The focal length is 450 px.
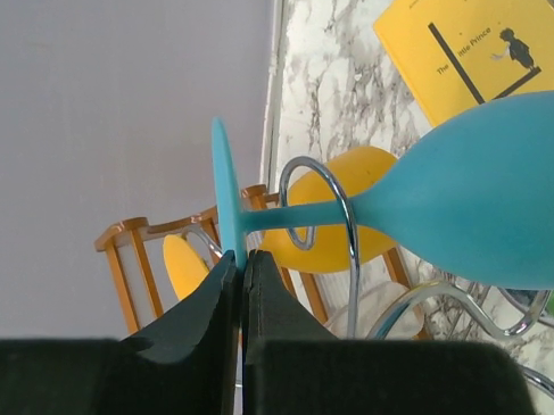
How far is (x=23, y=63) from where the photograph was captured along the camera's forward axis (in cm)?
48.7

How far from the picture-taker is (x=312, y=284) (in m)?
0.680

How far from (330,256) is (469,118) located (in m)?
0.143

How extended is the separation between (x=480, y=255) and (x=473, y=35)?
13.68 inches

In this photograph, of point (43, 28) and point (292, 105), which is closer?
point (43, 28)

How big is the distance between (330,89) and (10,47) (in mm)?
384

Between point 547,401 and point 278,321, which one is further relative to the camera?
point 547,401

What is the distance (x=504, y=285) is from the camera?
16.8 cm

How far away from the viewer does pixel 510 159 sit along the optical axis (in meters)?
0.150

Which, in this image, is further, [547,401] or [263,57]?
[263,57]

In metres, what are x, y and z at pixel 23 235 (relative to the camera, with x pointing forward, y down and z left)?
(0.547, 0.035, 0.317)

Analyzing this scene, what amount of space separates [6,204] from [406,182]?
20.36 inches

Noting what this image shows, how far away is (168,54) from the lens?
592 millimetres

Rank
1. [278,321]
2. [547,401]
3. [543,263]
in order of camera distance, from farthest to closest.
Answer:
[547,401], [543,263], [278,321]

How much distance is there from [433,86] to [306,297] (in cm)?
36.8

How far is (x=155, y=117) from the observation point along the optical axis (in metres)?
0.610

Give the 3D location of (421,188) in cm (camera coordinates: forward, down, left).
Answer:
(15.8, -0.7, -5.1)

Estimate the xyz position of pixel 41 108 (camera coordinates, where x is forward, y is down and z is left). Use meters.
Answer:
(0.514, -0.116, 0.276)

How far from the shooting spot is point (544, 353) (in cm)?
44.8

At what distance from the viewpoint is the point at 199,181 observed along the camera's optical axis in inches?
27.19

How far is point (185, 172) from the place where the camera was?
670mm

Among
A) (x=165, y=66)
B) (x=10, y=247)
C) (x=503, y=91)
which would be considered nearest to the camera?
(x=503, y=91)

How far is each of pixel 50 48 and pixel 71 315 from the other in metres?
0.358
